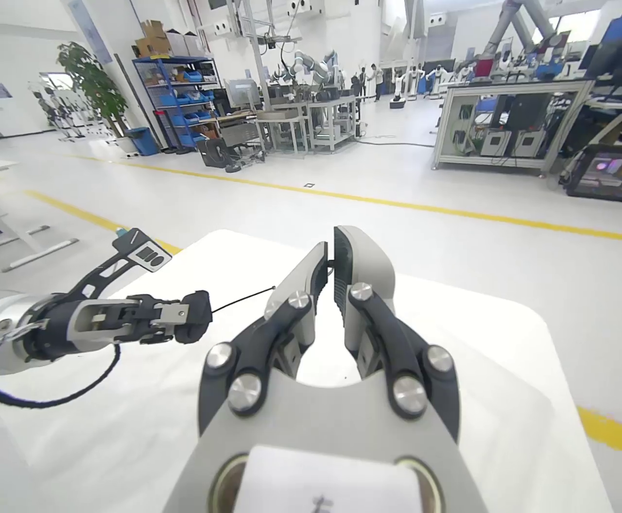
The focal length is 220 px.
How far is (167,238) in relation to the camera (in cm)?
207.5

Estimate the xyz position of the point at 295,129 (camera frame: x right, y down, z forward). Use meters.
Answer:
(-0.652, -2.099, 4.121)

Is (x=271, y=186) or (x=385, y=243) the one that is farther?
(x=271, y=186)

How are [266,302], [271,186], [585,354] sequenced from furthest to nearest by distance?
[271,186] → [585,354] → [266,302]

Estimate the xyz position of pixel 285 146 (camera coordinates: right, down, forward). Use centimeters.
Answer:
(-92.6, -192.9, 445.9)

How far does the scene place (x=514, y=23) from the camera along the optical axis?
240.7cm

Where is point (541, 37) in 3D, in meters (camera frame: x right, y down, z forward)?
(2.388, -2.287, 2.431)

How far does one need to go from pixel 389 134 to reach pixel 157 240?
14.965ft

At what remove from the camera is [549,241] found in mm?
1634

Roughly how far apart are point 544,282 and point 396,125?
4.98 meters

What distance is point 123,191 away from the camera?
3132 mm

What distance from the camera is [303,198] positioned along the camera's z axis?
2.56 metres

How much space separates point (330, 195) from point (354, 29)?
6241 mm

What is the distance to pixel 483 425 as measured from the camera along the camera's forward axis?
0.32 meters

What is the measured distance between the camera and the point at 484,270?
1467 millimetres

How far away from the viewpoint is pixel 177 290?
595 mm

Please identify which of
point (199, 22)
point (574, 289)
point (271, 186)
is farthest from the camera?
point (199, 22)

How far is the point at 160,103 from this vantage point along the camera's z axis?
172.97 inches

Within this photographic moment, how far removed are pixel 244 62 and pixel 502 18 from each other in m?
5.58

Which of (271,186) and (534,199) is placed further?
(271,186)

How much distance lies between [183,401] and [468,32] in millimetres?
8145

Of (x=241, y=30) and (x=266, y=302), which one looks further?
(x=241, y=30)

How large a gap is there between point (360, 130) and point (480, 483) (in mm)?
5512
